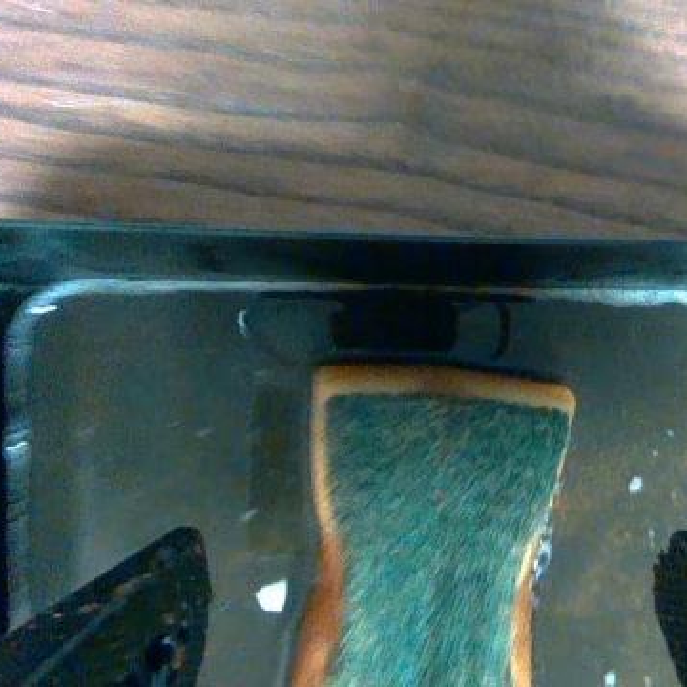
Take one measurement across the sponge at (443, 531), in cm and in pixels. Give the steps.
Physical span ≈ 4.1 cm
Edges: (319, 523), (536, 538)
Span in the image = √((536 - 319)² + (538 - 523)²) = 218 px
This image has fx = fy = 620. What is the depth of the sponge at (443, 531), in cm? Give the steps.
Depth = focal length · physical span / span in the image = 620 · 4.1 / 218 = 11.7 cm
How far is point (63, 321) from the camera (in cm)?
13.7
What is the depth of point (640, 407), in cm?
14.9
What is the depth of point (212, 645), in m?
0.145
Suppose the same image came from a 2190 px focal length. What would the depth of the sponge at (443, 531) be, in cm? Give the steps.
Depth = focal length · physical span / span in the image = 2190 · 4.1 / 218 = 41.2 cm
